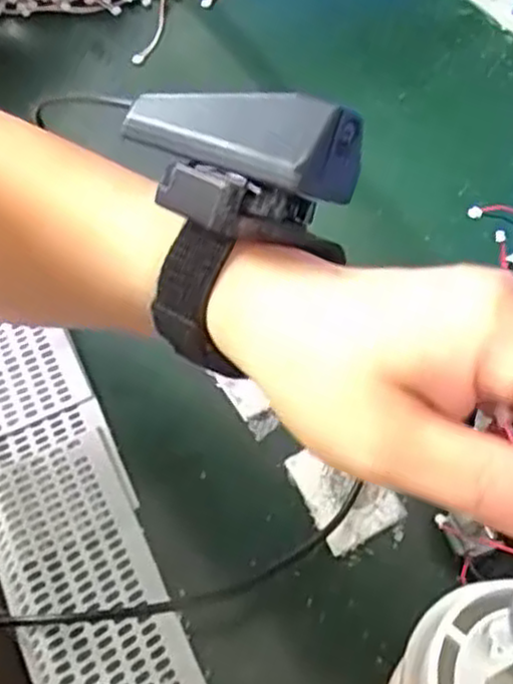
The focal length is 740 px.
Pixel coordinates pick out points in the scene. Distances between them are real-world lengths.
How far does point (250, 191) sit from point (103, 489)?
17.7 centimetres

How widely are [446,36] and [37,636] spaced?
0.446 meters

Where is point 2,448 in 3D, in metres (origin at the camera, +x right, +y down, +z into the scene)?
(-0.109, 0.044, 0.351)

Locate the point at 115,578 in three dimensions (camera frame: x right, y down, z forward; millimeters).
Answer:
(-54, 91, 321)

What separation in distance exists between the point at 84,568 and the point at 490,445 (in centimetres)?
20.1

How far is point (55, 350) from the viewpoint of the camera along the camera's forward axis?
37.8 centimetres

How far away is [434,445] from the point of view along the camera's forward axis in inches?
6.95

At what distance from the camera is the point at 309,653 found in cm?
39.9

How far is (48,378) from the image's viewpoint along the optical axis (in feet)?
1.214

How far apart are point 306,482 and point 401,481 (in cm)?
15.8

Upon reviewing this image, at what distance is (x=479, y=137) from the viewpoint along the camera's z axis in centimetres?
46.3

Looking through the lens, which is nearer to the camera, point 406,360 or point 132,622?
point 406,360

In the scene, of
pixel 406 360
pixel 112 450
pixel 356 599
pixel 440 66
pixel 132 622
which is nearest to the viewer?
pixel 406 360

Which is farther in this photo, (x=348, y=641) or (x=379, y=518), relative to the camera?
(x=348, y=641)

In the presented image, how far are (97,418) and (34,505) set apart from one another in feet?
0.146

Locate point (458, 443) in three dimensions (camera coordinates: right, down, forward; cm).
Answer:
(4.8, 2.4, 17.7)

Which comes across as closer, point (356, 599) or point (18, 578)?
point (18, 578)

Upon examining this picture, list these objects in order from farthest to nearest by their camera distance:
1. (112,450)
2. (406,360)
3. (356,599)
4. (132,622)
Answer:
(356,599) → (112,450) → (132,622) → (406,360)

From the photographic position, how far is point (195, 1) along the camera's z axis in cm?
54.7

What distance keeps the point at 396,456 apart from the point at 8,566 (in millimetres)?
204

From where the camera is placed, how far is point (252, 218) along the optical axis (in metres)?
0.209

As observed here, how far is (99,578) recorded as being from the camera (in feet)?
1.054

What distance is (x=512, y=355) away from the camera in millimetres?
171
